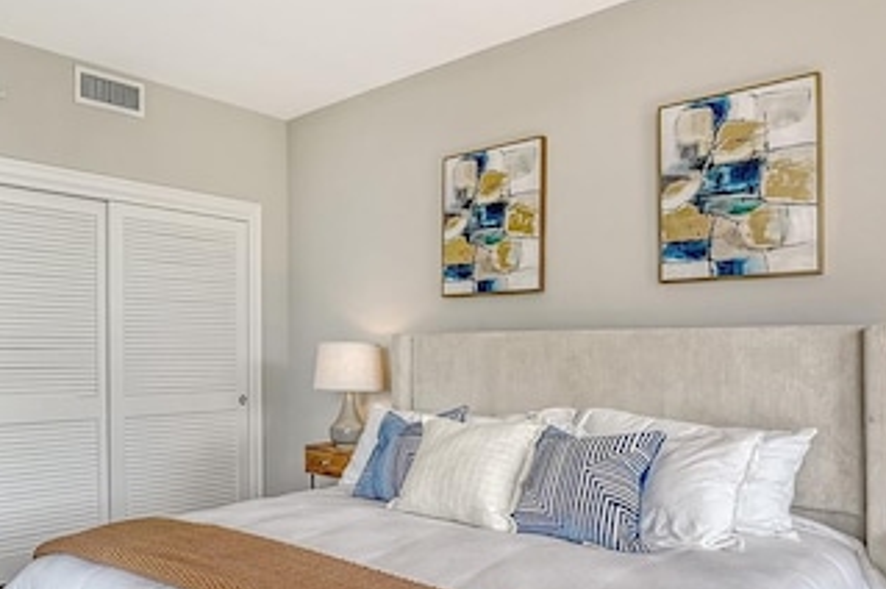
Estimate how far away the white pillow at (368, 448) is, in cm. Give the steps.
Opposite edges: (385, 401), (343, 488)
Actual size ≈ 41.9 cm
Size in pixels = √((385 − 343)² + (488 − 401)²) = 97 px
Focal length ≈ 760 px
Depth = focal length × actual size / size in pixels = 760 × 41.9 / 97 = 328.3 cm
